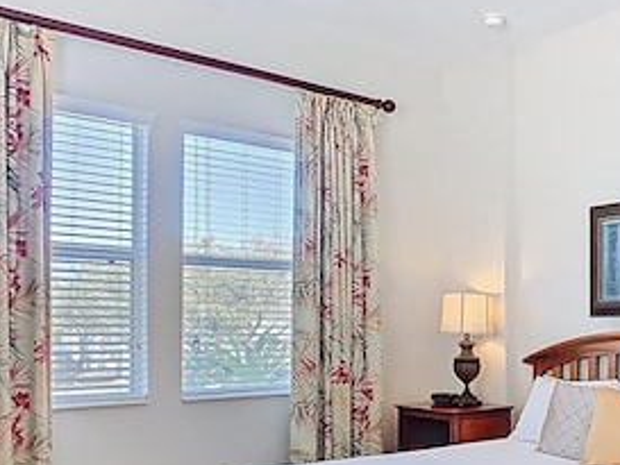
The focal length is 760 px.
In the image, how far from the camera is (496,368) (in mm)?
4711

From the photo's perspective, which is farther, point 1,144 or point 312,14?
point 312,14

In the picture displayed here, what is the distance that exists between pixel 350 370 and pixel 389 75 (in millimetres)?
1909

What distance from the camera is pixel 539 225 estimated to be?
458 centimetres

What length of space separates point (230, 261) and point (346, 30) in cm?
158

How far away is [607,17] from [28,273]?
327 centimetres

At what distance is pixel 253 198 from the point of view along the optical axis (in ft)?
14.8

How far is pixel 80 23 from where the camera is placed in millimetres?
4071

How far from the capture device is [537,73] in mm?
4706

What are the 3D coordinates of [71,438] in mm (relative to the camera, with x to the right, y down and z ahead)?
(-1108, 1000, 3828)

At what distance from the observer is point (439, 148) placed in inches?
202

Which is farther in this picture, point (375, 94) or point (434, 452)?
point (375, 94)

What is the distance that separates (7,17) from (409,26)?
2.07 meters

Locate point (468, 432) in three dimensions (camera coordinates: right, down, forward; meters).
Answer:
(0.91, 1.16, 4.23)

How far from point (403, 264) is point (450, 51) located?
1410mm

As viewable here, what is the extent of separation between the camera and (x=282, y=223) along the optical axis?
4.58 meters

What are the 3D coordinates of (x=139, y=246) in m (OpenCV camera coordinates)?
(-0.83, 0.09, 4.15)

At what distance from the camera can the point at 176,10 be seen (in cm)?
433

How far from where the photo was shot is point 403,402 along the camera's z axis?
4.78 metres

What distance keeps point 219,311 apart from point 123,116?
109 centimetres
